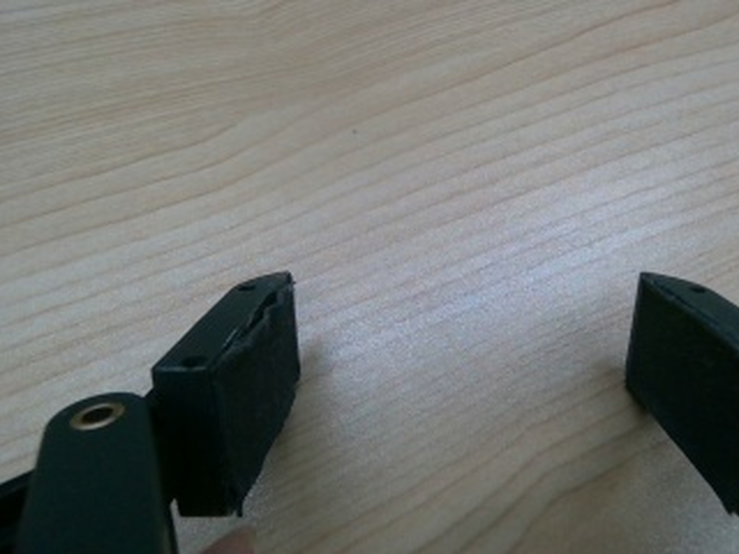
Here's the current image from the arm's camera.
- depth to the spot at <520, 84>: 15 centimeters
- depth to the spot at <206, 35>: 17 centimeters
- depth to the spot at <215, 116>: 15 centimeters
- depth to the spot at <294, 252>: 12 centimeters
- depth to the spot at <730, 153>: 13 centimeters
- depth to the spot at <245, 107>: 15 centimeters
